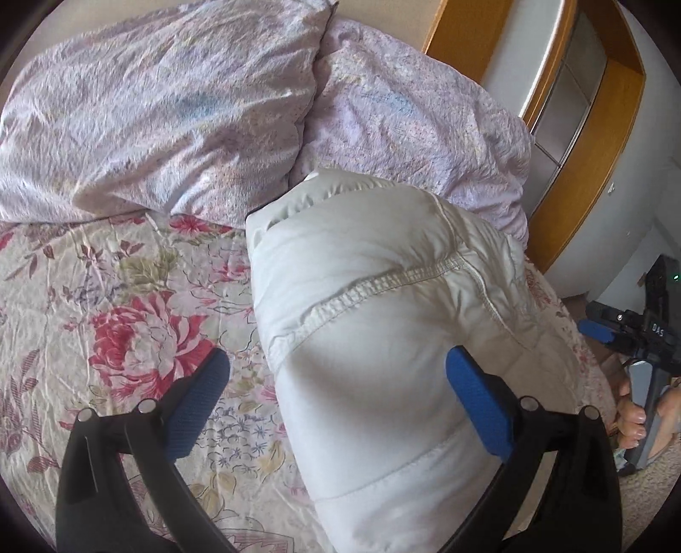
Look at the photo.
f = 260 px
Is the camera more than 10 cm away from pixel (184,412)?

nope

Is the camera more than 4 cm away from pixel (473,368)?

yep

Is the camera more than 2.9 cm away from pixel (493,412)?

yep

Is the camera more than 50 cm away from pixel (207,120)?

nope

